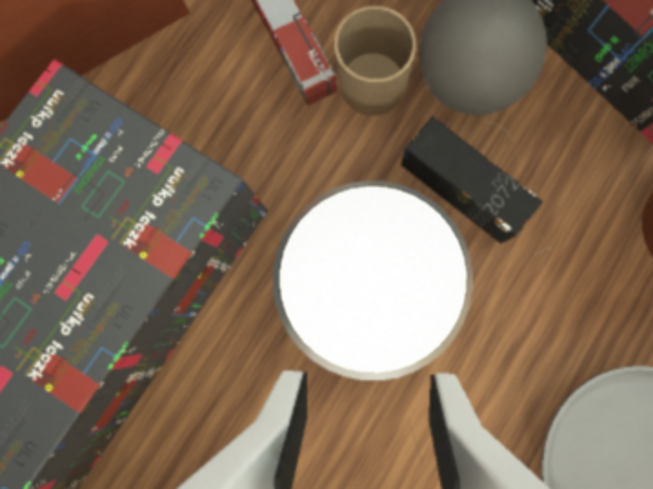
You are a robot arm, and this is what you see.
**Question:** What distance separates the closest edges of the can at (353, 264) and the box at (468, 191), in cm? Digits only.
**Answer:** 1.2

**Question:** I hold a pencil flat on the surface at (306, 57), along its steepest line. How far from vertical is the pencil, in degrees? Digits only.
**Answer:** 90

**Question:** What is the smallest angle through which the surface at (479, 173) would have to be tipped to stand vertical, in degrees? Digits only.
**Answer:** 90

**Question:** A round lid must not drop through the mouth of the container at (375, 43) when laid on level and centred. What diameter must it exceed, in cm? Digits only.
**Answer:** 3.3

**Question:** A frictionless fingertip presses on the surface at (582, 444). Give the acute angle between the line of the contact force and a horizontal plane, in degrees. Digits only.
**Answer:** 90

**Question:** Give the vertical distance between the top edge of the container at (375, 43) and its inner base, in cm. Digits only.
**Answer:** 3.6

